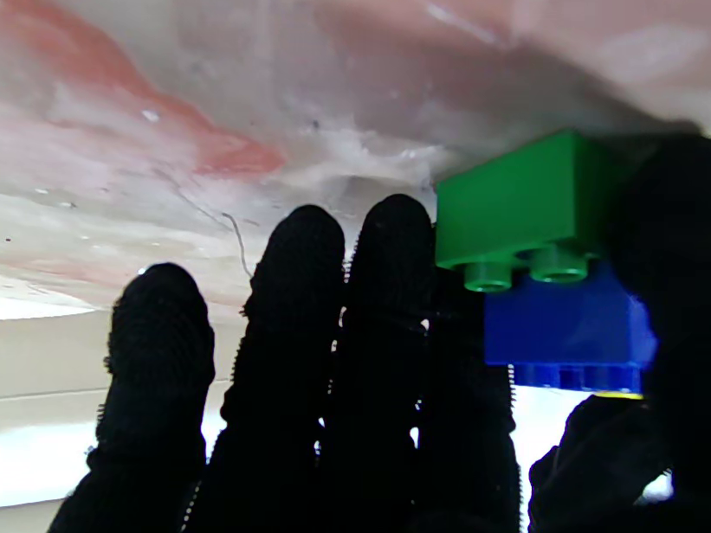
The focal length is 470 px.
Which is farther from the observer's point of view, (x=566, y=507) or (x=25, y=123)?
(x=566, y=507)

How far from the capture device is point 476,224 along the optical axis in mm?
94

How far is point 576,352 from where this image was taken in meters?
0.09

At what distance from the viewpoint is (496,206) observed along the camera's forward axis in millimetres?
91

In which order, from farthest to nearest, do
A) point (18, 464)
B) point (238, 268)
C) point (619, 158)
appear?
point (18, 464), point (238, 268), point (619, 158)

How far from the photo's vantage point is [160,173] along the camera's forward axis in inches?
4.48

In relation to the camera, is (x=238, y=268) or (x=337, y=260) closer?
(x=337, y=260)

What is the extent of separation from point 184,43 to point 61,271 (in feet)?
0.71

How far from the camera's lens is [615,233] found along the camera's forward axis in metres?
0.08

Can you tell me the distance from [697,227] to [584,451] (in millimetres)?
174

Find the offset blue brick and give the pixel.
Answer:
[566,327]

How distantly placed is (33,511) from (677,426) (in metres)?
0.42

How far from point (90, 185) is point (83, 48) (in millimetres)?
60

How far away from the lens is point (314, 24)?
0.209ft

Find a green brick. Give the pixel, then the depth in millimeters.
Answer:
(526,207), 85 millimeters

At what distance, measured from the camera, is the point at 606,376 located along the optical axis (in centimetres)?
9.9

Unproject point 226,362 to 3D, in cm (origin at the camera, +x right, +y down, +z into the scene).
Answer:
(-11.2, 8.4, 40.7)

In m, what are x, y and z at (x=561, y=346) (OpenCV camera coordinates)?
(0.041, 0.016, 0.094)

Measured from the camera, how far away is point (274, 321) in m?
0.10
